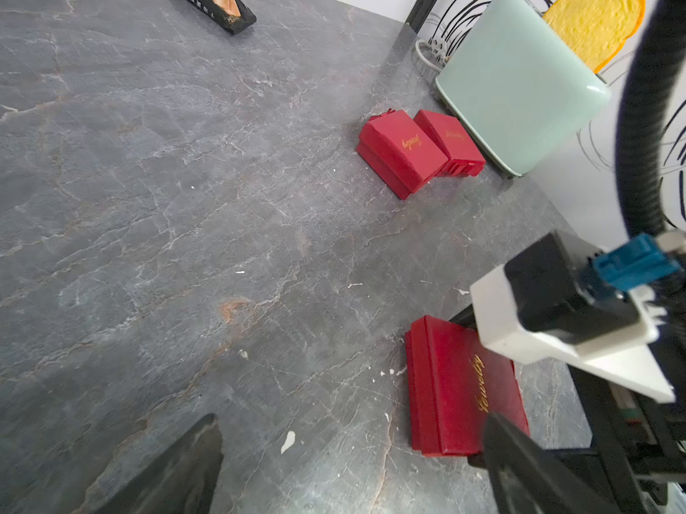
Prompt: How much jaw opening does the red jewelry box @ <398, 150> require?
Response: 8.7 centimeters.

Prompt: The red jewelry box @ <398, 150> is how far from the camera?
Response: 30.4 centimeters.

